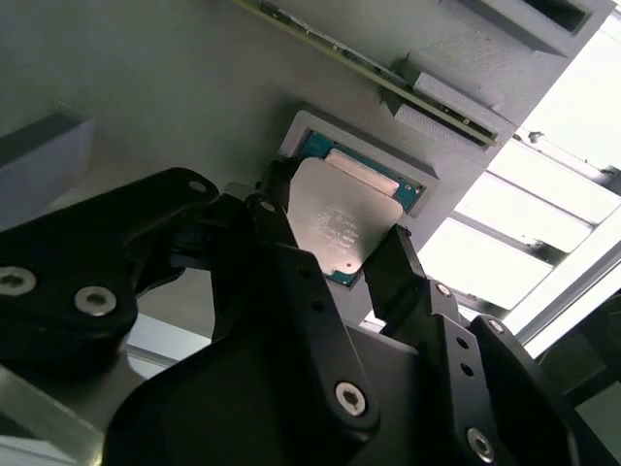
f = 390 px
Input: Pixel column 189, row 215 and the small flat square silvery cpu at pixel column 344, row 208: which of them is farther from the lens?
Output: the small flat square silvery cpu at pixel column 344, row 208
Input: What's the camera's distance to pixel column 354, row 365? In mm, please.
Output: 69 mm
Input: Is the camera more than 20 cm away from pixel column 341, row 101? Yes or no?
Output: no
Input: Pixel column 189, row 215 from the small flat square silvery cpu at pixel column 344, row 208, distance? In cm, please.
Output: 6.1 cm
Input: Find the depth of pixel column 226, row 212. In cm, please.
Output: 10.9 cm
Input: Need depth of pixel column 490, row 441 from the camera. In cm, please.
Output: 6.8 cm
